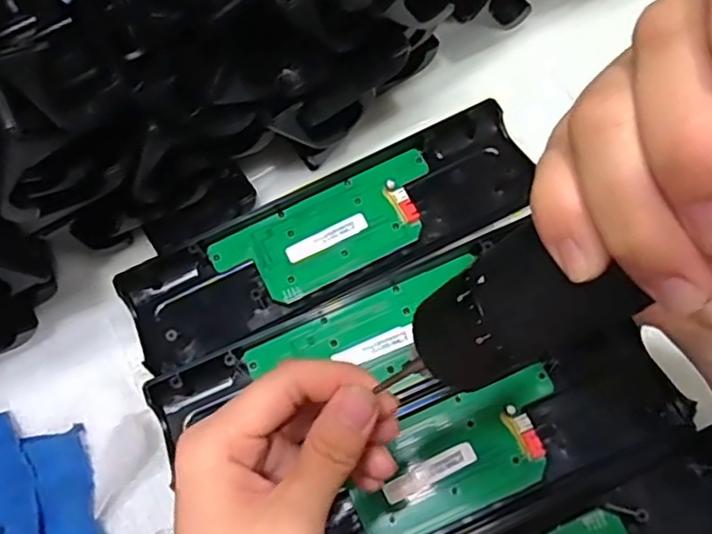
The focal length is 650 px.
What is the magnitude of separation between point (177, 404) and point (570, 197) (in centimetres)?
27.0

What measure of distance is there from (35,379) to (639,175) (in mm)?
345

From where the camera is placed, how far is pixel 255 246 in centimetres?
38.0

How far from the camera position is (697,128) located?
0.117 meters

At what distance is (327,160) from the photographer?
0.408 m

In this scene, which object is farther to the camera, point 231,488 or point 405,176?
point 405,176

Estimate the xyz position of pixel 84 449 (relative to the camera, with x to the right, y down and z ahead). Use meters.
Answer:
(-0.145, 0.097, 0.347)

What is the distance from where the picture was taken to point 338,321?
35.9cm

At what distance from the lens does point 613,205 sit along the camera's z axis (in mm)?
133

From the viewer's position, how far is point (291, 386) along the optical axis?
24.1cm

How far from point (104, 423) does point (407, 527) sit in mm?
172

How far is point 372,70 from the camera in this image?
34.6 cm

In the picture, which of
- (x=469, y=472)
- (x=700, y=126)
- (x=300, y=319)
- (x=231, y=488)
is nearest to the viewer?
(x=700, y=126)

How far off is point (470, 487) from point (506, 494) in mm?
18

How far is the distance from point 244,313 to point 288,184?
87 mm

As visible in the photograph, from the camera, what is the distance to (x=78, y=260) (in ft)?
1.308

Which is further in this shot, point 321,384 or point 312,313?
point 312,313

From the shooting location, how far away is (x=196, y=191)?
392 millimetres

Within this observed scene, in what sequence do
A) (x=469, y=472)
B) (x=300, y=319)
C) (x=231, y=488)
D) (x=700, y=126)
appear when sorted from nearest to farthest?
(x=700, y=126) → (x=231, y=488) → (x=469, y=472) → (x=300, y=319)

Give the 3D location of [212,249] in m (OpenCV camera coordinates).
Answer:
(-0.084, -0.010, 0.380)

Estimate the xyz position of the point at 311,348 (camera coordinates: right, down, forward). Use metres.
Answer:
(-0.024, 0.044, 0.355)

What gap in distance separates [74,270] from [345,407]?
23.5cm

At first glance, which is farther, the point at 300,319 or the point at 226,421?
the point at 300,319
